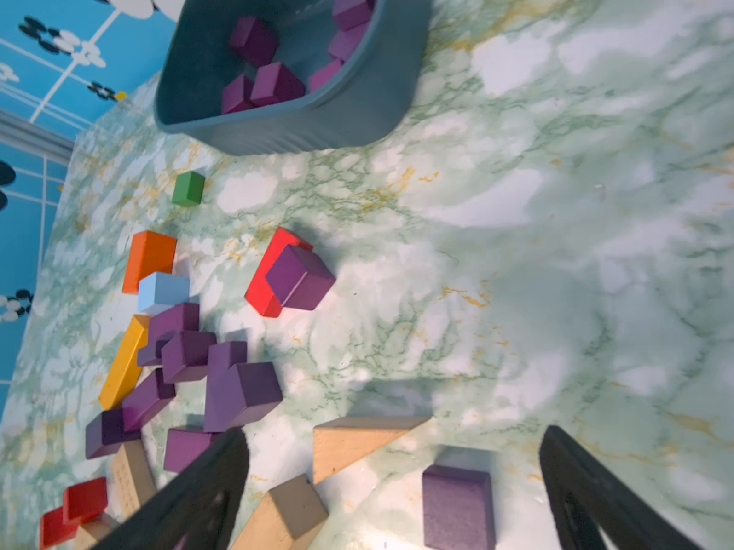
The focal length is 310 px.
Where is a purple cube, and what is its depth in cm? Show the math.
Location: (457, 504)
Edge pixels: (422, 508), (493, 506)
Size in pixels = sqrt((493 - 422)^2 + (508 - 506)^2) = 71 px
True size ≈ 3.2 cm
Depth = focal length * true size / size in pixels = 310 * 3.2 / 71 = 14.0 cm
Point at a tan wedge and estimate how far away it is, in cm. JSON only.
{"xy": [357, 443], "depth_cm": 15.4}
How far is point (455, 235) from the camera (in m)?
0.184
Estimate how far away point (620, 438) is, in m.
0.131
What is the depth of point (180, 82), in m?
0.287
